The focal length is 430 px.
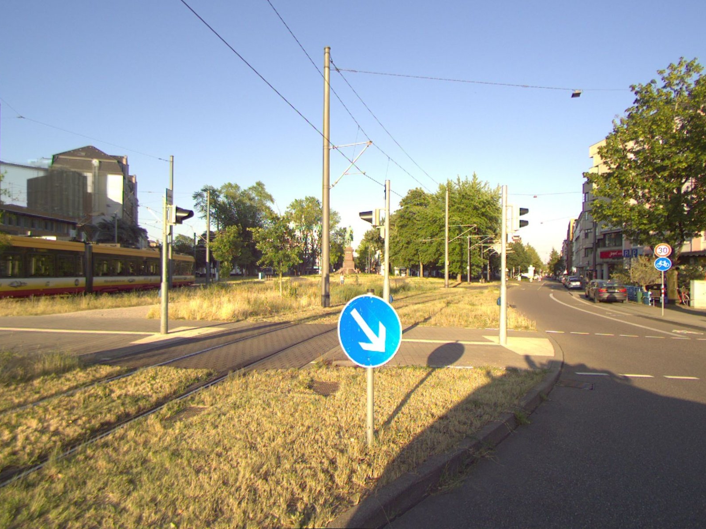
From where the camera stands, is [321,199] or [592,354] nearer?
[592,354]

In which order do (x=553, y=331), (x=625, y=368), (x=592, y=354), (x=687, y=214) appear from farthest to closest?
1. (x=687, y=214)
2. (x=553, y=331)
3. (x=592, y=354)
4. (x=625, y=368)

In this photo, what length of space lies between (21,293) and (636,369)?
2566cm

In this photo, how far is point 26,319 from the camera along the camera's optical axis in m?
11.2

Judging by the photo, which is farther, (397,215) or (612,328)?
(397,215)

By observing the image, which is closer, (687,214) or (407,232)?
(687,214)

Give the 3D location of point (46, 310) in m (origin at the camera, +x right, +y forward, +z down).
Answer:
(-10.13, 13.83, 1.45)

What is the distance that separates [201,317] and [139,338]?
383cm

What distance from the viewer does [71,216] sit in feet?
249

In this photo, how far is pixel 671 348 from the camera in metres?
9.92

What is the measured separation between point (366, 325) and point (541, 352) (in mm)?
6127

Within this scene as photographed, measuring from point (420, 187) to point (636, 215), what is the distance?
51899mm

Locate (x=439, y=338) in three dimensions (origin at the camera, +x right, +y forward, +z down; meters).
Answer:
(1.93, 9.84, 1.60)

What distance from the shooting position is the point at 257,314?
44.5 feet

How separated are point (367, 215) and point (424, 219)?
198 ft

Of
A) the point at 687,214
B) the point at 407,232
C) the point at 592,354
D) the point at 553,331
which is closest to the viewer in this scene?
the point at 592,354

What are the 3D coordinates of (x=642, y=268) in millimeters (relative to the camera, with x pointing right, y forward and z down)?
(19192, 30050, 228)

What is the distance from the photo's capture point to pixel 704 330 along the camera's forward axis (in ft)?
46.4

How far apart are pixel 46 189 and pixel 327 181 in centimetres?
7077

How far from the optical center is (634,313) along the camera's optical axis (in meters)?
20.3

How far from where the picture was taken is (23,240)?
21.4 meters

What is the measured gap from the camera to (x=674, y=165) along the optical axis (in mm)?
27916

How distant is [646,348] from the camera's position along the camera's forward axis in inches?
381
